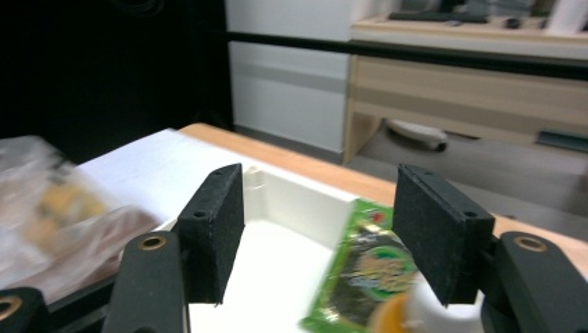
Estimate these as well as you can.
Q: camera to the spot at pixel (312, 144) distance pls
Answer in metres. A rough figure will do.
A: It's 1.8 m away.
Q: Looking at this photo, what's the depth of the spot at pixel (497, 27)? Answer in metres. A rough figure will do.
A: It's about 1.2 m away.
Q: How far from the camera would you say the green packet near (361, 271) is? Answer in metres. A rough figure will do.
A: Around 0.3 m.
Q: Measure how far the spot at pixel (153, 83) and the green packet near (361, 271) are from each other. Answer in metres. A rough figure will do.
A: The distance is about 1.5 m.
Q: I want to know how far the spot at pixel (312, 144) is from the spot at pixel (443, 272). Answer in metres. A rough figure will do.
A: 1.7 m or so.
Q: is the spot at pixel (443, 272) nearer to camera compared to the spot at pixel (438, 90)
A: yes
